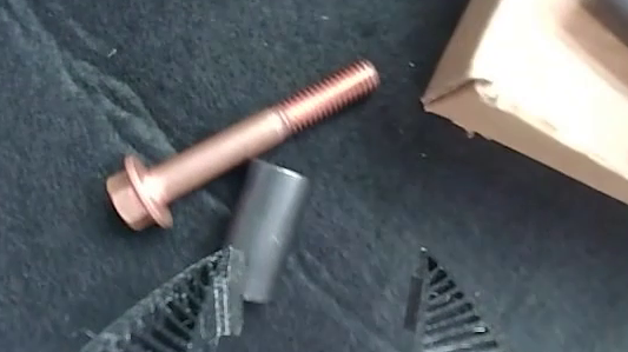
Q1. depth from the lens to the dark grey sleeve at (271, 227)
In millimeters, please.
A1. Around 130 millimeters

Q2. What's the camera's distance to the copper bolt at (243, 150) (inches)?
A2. Around 5.4 inches

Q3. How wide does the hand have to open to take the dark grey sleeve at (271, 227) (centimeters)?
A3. Around 1.5 centimeters

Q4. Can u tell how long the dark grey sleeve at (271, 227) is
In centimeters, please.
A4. Around 3.1 centimeters

